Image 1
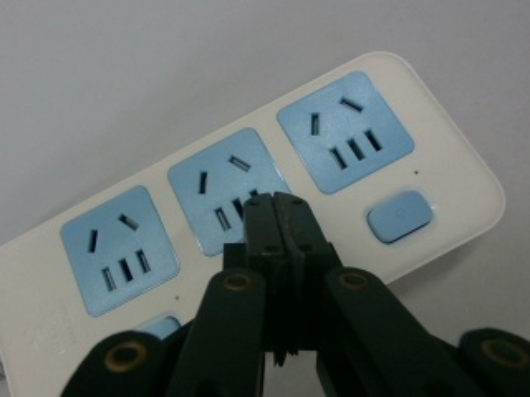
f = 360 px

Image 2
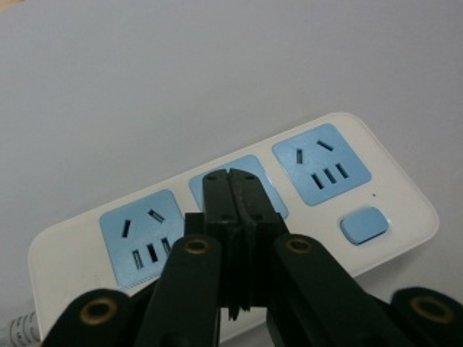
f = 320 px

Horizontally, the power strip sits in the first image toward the right.
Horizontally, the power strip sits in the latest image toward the right.
